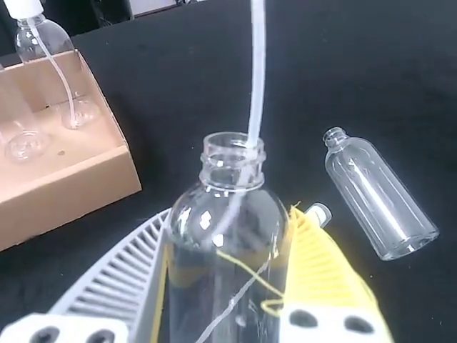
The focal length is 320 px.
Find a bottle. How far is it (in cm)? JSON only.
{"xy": [397, 228], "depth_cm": 22.5}
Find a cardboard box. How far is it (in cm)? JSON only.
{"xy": [84, 171], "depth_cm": 24.1}
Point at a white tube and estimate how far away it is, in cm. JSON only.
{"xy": [31, 23], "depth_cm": 24.8}
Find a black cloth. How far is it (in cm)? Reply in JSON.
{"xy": [365, 67], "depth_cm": 40.9}
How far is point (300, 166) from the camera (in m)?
0.313
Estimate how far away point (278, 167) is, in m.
0.312
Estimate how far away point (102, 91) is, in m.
0.397
